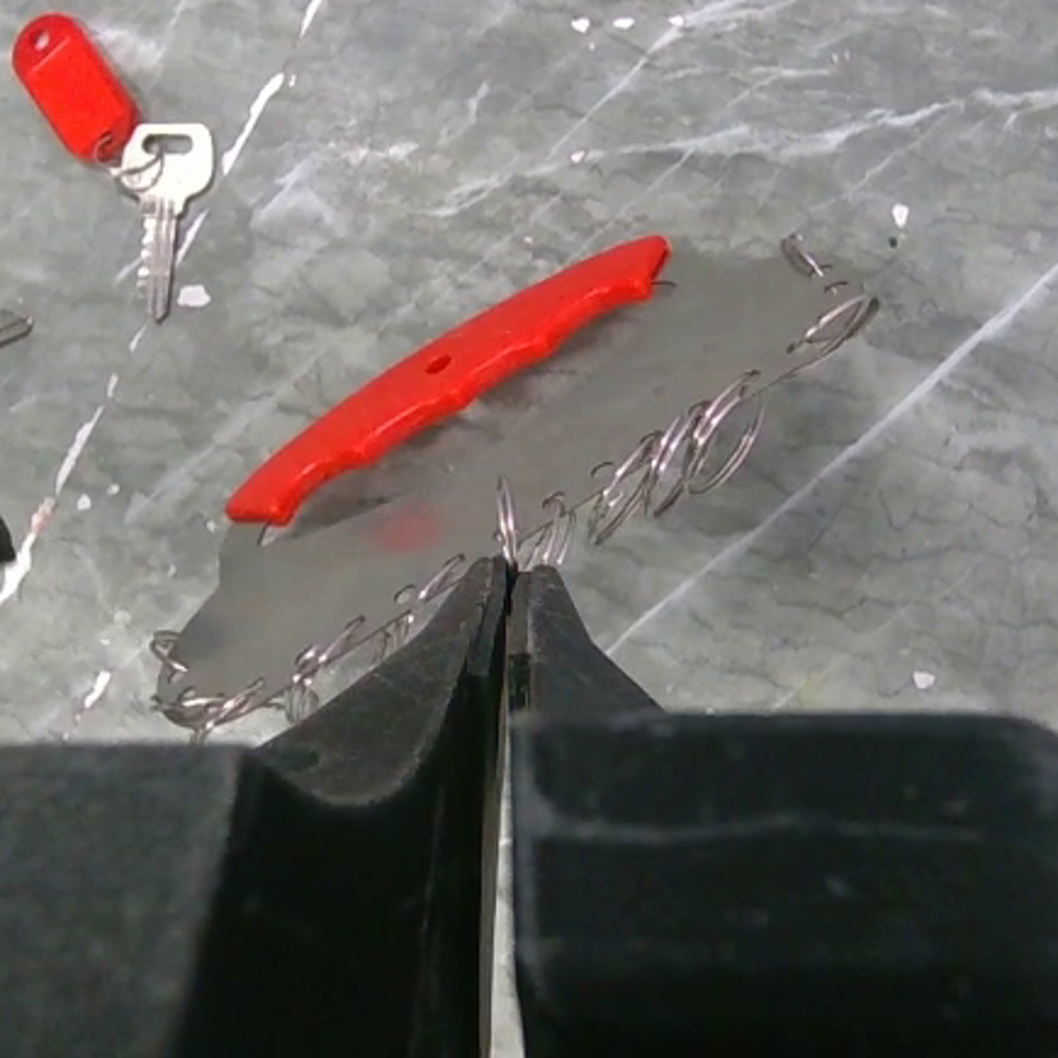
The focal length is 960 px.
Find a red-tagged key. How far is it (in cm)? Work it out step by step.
Position in the image: (62, 71)
Edges: (43, 110), (110, 66)
Apparent size = √((110 - 43)² + (110 - 66)²) = 80 px
True size ≈ 2.2 cm
Depth = focal length · true size / apparent size = 960 · 2.2 / 80 = 26.4 cm
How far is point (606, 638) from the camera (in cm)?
22.3
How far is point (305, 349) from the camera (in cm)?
24.2
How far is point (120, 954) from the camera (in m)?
0.03
